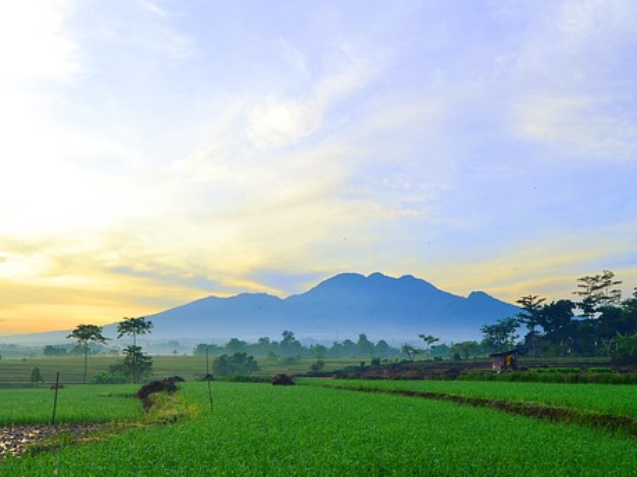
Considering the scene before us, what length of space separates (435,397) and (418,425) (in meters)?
15.3

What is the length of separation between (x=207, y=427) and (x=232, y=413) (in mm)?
4605

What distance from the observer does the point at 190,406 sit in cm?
2617

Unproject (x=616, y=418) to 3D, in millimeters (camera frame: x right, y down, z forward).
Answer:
(10610, 6424, 17725)

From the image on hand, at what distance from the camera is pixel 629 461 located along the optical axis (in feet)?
37.0

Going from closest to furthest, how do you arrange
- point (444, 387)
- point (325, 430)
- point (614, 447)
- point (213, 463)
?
1. point (213, 463)
2. point (614, 447)
3. point (325, 430)
4. point (444, 387)

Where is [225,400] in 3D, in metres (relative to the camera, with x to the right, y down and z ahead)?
(-5.66, 9.80, 29.23)

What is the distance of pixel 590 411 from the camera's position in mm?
19128

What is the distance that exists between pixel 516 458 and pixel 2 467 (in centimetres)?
1202

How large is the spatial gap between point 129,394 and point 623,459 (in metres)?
40.1

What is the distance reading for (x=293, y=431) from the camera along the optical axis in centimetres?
1524

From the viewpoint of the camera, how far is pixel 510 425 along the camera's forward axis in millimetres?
17151

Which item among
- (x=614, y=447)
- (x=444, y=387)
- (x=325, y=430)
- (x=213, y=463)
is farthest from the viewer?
(x=444, y=387)

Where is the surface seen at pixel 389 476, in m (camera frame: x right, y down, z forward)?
(1.43, 4.87, 9.99)

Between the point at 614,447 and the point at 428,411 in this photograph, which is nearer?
the point at 614,447

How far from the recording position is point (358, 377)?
57878 mm

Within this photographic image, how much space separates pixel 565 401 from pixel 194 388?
28.6 metres

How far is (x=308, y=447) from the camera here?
12.7 meters

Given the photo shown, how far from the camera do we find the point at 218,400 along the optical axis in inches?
1160

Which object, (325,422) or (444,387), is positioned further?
(444,387)

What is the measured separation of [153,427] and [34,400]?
866 inches

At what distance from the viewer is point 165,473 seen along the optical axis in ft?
32.3

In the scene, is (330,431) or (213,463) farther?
(330,431)
